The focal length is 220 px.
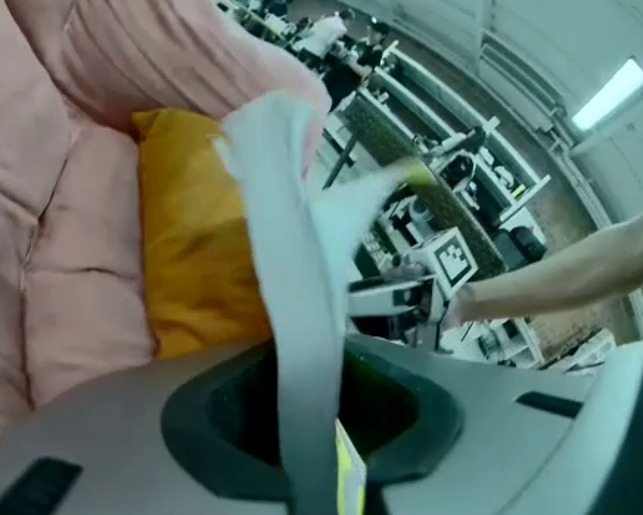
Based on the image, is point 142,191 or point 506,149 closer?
point 142,191

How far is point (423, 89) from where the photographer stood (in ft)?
9.494

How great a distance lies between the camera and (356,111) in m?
0.549

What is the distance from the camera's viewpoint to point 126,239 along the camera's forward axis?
0.150 m

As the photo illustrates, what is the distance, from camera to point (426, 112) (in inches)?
101.91

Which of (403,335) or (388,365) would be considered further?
(403,335)

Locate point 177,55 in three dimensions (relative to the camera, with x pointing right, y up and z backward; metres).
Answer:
(-0.137, 0.189, -0.134)

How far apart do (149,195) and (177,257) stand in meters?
0.073

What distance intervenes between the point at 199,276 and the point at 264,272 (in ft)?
0.241

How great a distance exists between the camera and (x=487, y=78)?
2294 mm

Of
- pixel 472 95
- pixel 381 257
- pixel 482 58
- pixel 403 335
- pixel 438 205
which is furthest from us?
pixel 472 95

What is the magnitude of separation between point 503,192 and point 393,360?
10.904 ft

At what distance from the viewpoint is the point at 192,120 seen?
0.581 ft

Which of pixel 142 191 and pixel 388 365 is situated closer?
pixel 388 365

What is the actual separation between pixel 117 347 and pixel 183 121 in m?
0.207

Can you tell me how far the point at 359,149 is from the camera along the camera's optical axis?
3505 millimetres

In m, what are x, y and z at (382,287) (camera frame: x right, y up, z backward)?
(0.075, -0.037, -0.272)

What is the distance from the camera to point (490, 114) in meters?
2.563

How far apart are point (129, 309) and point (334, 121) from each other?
4311 millimetres

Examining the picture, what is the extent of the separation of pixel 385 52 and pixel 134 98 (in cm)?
409.1

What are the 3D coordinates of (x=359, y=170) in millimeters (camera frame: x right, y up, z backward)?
(505, 1129, -2753)

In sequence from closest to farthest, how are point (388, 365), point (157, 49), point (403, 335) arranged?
point (388, 365), point (157, 49), point (403, 335)

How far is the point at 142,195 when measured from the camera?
0.164 metres
